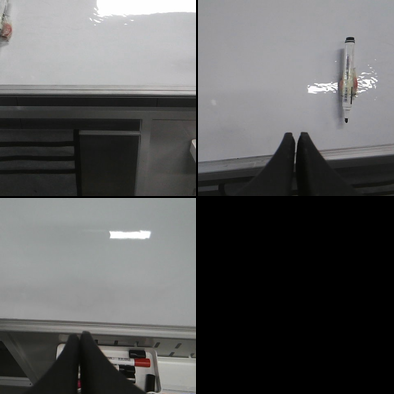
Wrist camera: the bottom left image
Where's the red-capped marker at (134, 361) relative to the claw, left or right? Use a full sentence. In this image, the red-capped marker at (134, 361) sits on the gripper's right.
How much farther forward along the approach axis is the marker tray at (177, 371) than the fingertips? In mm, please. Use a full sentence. In the gripper's forward direction, the gap from the tips to the marker tray at (177, 371) measures 228 mm.
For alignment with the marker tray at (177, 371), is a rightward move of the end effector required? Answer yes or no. yes
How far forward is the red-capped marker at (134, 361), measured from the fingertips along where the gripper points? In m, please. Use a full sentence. Moving straight along its axis, the tool tip reaches the level of the red-capped marker at (134, 361) after 0.223 m.
